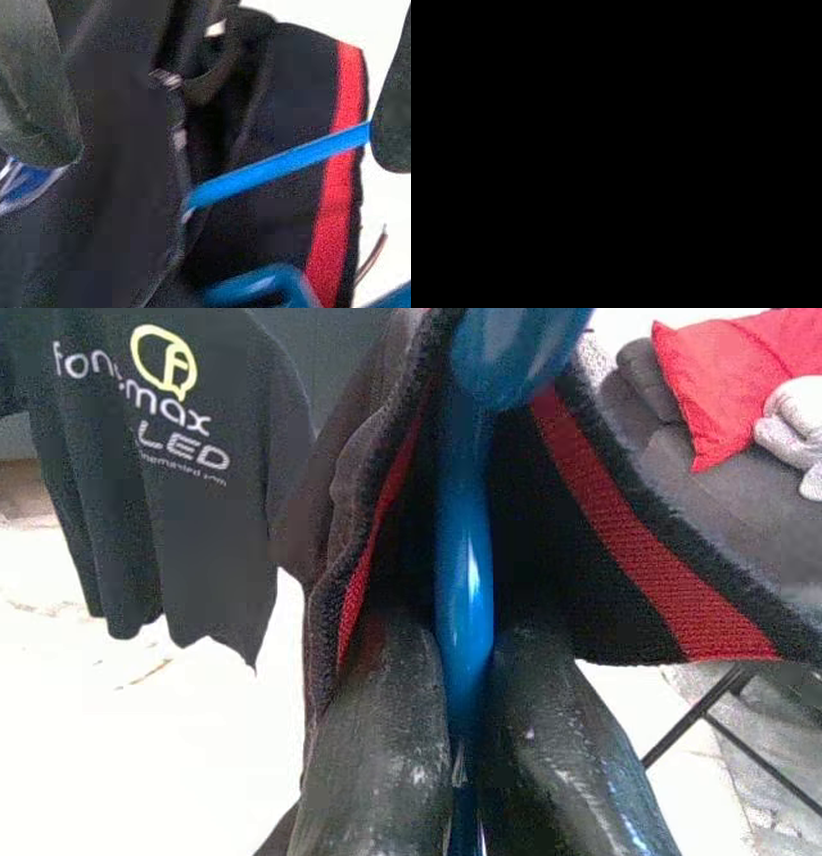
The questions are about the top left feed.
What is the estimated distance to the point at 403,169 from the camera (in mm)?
93

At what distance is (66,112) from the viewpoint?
90mm

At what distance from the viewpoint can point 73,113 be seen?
9.4cm

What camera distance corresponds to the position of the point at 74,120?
95 mm

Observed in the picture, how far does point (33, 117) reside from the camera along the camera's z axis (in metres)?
0.075

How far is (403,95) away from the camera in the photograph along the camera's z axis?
0.271 feet

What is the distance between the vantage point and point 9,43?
0.065 metres
